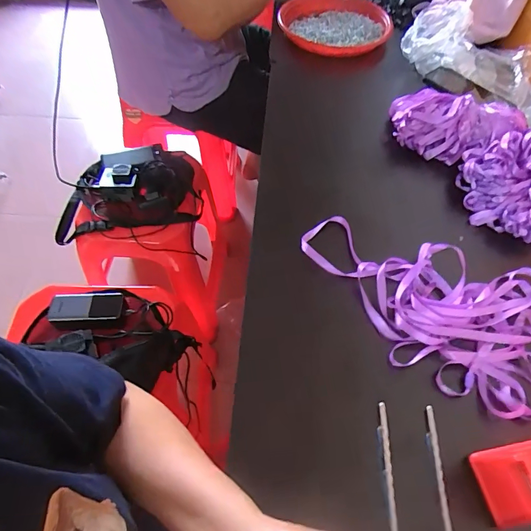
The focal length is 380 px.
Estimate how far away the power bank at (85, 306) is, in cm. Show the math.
Opposite edges: (48, 308), (123, 306)
Physical size ≈ 14.0 cm
Size in pixels = √((123 − 48)² + (308 − 306)²) = 75 px
Distance = focal length × physical size / size in pixels = 380 × 14.0 / 75 = 70.9 cm
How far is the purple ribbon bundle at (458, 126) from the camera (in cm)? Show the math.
Opposite edges: (389, 110), (527, 131)
Physical size ≈ 22.7 cm
Size in pixels = √((527 − 389)² + (131 − 110)²) = 140 px
Distance = focal length × physical size / size in pixels = 380 × 22.7 / 140 = 61.6 cm
